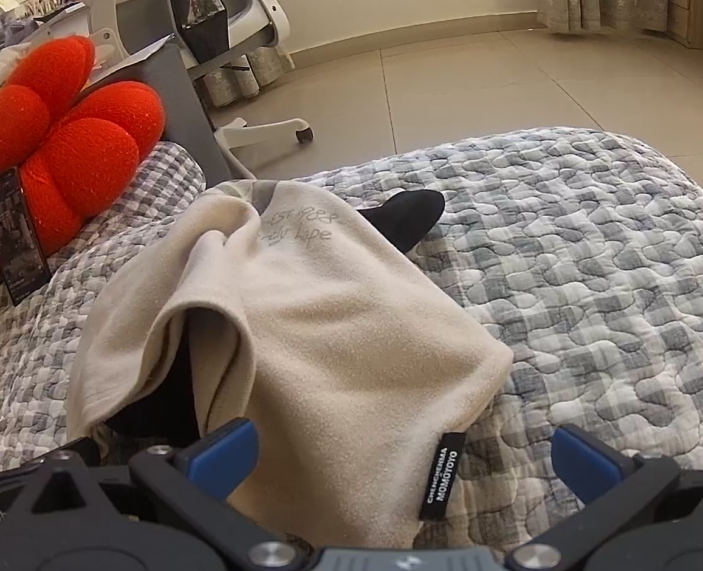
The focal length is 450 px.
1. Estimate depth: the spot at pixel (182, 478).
The estimated depth of the spot at pixel (182, 478) from the camera is 7.7 centimeters.
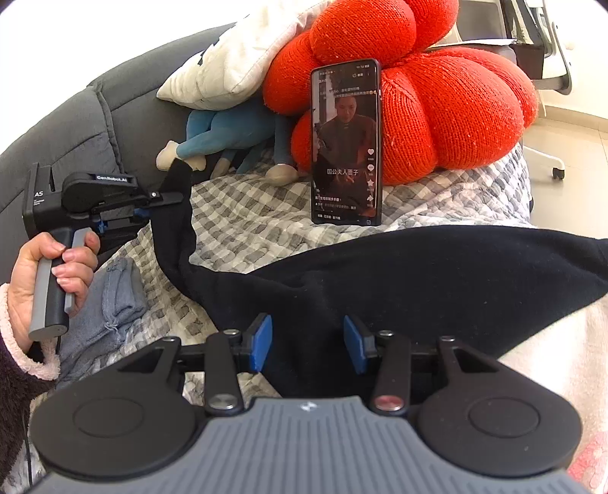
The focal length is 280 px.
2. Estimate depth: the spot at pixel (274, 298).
The estimated depth of the spot at pixel (274, 298) from the camera is 18.0 centimeters.
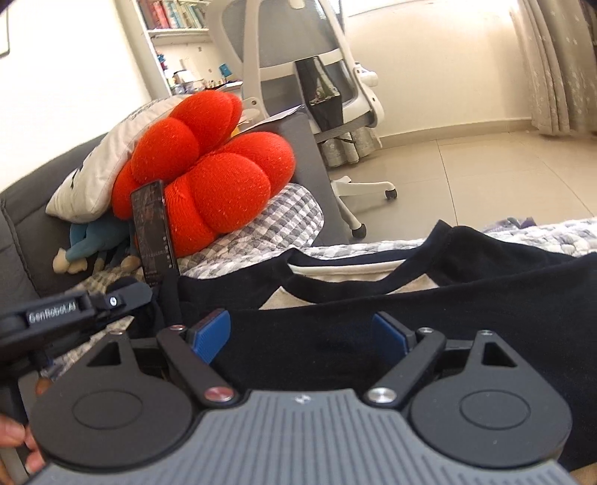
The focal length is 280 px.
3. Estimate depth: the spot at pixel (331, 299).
The estimated depth of the spot at pixel (331, 299) from the camera is 20.9 centimeters.
